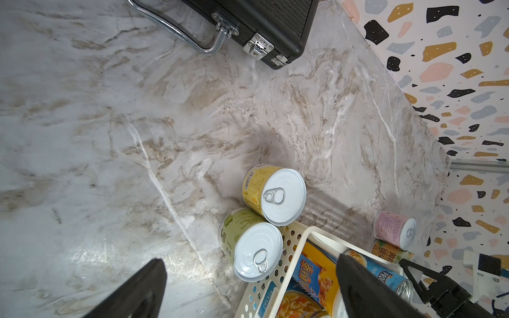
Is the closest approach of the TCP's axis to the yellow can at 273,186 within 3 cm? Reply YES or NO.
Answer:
NO
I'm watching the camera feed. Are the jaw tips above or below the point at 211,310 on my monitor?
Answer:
above
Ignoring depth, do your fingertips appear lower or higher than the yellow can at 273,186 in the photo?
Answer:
lower
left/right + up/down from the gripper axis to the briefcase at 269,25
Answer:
2.1 cm to the right, then 12.9 cm up
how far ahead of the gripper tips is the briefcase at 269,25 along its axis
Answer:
about 18.8 cm
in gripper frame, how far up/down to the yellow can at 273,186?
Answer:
4.0 cm down
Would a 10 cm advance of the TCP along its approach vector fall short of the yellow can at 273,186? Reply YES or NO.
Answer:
YES
